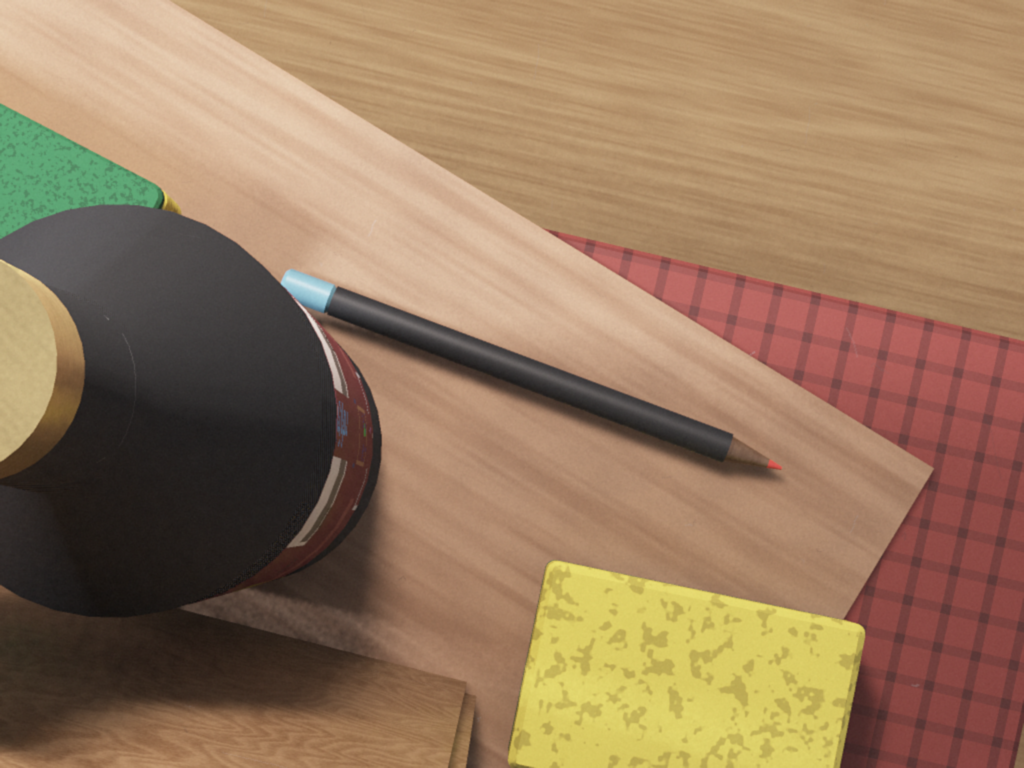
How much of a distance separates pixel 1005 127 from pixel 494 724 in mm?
945

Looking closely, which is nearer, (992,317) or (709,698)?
(709,698)

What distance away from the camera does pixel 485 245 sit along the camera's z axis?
55.9 cm

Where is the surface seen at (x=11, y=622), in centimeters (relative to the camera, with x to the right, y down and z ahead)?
(-10.4, 4.9, 41.8)

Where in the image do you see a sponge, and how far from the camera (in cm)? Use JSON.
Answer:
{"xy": [679, 678], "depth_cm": 52.6}

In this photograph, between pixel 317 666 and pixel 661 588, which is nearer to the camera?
pixel 317 666

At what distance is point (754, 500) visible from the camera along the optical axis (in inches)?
21.85

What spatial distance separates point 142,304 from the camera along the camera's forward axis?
32.8cm

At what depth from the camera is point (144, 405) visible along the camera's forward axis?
314 millimetres

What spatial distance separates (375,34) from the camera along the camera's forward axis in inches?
54.78

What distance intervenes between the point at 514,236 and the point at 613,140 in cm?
84.0

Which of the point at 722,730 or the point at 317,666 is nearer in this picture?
the point at 317,666

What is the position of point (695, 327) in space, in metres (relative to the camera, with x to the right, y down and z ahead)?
(0.051, -0.016, 0.558)

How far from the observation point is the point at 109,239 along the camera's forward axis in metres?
0.350

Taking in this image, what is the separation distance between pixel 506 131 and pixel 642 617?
893mm

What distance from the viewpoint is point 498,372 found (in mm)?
549

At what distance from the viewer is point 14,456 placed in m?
0.257

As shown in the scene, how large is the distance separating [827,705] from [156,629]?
17.5cm
